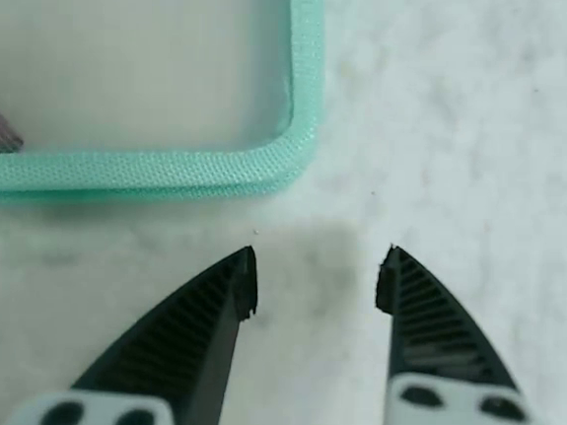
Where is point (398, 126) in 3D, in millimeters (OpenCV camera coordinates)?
(40, -30, 154)

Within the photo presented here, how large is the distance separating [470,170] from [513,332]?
0.056 metres

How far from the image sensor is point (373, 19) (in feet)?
0.521

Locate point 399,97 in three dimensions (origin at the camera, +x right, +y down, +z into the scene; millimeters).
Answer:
(41, -41, 155)

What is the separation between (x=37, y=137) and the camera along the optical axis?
0.150m

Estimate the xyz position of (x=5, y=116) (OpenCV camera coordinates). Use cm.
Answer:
(-9.4, -3.2, 15.0)

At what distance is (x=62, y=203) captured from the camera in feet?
0.489

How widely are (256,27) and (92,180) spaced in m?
0.076

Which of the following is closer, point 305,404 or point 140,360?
point 140,360

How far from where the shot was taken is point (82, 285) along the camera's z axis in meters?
0.146

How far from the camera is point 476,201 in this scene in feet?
0.497

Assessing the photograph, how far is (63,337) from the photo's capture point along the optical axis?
145 millimetres

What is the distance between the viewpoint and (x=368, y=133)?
154 mm

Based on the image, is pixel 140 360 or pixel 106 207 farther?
pixel 106 207

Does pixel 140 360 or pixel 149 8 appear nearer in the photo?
pixel 140 360

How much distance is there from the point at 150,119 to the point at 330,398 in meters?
0.110

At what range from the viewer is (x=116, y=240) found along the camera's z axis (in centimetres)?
14.8

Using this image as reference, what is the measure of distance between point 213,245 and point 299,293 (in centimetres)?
3.3

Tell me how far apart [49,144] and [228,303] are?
8.9 cm

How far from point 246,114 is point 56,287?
0.275 feet

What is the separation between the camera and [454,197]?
0.151m
